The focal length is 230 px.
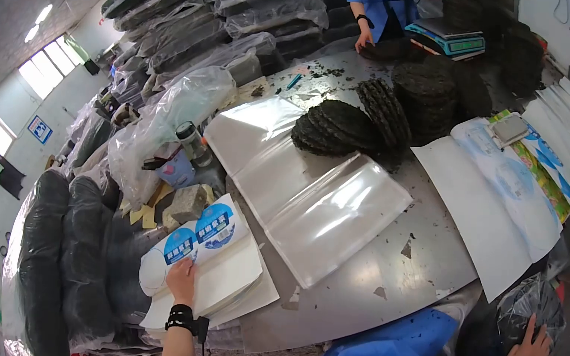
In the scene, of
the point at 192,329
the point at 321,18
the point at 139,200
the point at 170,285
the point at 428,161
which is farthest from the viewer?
the point at 321,18

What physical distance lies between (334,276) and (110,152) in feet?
3.005

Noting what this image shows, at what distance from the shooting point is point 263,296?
1.598 feet

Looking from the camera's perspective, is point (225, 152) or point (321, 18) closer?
point (225, 152)

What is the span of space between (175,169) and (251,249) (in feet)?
1.317

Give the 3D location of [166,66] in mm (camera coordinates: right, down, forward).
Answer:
(-985, -949, 1562)

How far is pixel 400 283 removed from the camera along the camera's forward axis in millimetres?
435

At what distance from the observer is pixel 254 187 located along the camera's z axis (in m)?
0.695

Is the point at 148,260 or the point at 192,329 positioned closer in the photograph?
the point at 192,329

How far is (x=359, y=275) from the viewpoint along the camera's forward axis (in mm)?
476

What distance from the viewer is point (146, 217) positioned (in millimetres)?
783

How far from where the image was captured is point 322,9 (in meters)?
1.331

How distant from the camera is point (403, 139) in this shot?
56.8 centimetres

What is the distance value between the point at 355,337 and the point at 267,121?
0.718m

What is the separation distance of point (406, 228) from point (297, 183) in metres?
0.329

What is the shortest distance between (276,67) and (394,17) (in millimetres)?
813

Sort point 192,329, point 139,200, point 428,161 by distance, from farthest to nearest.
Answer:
1. point 139,200
2. point 428,161
3. point 192,329

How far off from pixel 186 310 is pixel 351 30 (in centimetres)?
217.0

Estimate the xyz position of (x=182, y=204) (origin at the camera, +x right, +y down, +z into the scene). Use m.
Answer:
(-0.306, 0.076, 0.628)

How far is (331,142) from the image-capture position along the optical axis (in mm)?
595

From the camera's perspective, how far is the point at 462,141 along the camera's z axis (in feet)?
1.750

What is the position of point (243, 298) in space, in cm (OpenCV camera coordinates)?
(-9.8, 28.2, 47.9)

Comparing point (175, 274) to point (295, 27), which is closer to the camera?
point (175, 274)
